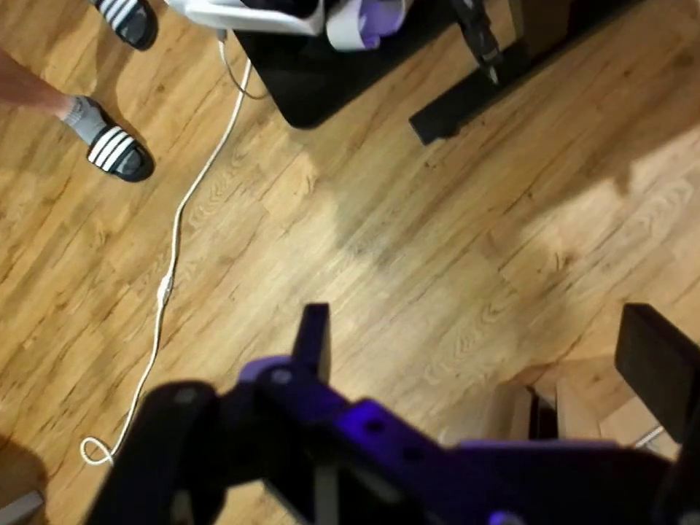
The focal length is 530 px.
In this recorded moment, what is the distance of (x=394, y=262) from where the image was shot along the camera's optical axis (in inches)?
49.40

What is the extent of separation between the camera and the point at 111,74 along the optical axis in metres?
1.474

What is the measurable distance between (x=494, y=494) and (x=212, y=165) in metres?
1.402

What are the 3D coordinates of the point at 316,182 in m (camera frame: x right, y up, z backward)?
(-0.081, 0.194, -1.305)

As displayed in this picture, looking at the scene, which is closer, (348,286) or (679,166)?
(679,166)

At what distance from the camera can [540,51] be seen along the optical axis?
1.038m

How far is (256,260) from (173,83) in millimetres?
514

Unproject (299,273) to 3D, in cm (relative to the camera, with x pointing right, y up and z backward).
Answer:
(-12.5, -2.6, -133.9)

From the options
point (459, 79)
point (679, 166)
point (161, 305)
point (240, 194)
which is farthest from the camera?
point (161, 305)

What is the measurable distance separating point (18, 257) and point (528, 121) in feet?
4.908

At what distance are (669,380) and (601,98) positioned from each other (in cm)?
110.2

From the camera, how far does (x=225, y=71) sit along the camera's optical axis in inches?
53.61

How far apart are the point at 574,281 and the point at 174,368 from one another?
1.059m

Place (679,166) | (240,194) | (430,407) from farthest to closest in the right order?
(240,194)
(430,407)
(679,166)

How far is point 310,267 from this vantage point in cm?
132.7

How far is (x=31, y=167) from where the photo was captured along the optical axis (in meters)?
1.596

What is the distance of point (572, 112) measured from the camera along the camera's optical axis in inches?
43.17

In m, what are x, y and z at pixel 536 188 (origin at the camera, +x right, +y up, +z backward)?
(0.400, 0.159, -1.134)

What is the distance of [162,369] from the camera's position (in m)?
1.507

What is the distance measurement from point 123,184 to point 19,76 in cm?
37.7

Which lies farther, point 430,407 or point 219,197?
point 219,197

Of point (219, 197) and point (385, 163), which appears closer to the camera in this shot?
point (385, 163)

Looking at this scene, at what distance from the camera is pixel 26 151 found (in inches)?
62.82
